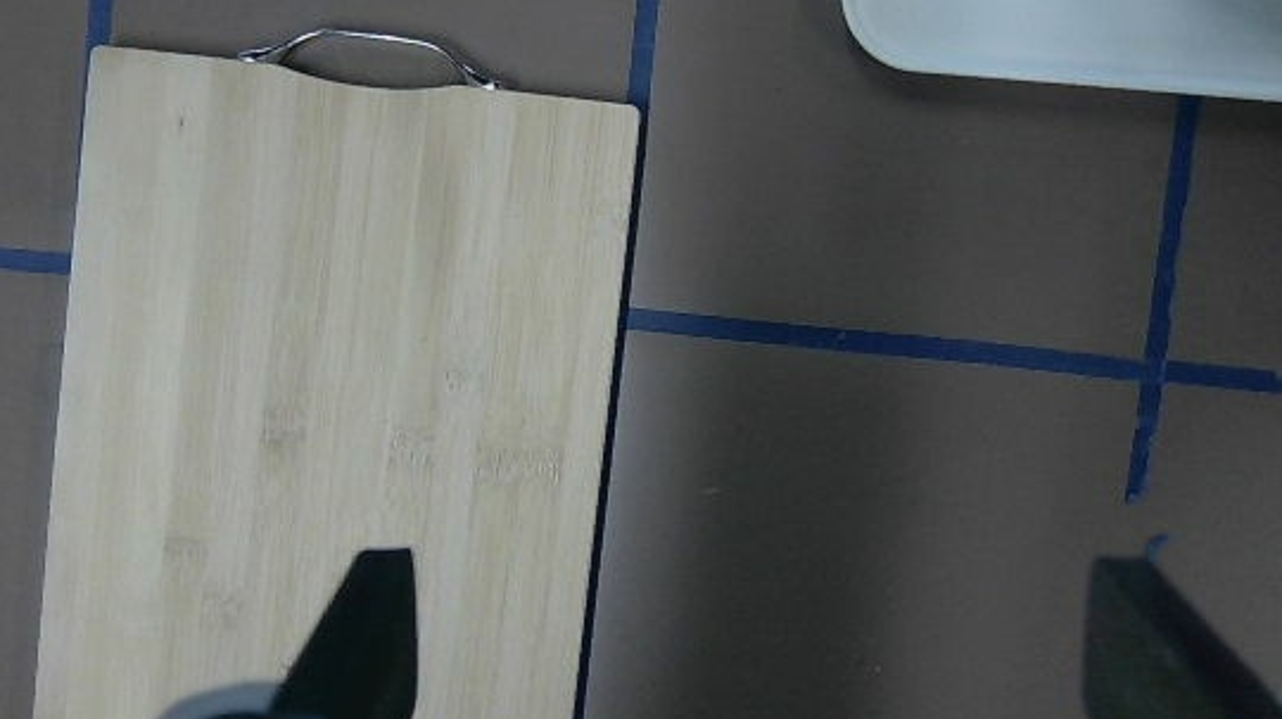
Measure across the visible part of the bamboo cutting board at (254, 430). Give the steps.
Physical size ≈ 23.5 cm
Endpoints: (61, 413), (598, 462)
Size in the image = sqrt((598 - 61)^2 + (462 - 413)^2) = 539 px
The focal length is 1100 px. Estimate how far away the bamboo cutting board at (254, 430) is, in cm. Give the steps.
Distance = focal length * physical size / size in the image = 1100 * 23.5 / 539 = 48.0 cm
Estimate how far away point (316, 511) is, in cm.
47.9
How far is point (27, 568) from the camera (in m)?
0.497
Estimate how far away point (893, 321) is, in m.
0.486
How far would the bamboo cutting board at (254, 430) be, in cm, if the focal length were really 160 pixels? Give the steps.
Distance = focal length * physical size / size in the image = 160 * 23.5 / 539 = 7.0 cm
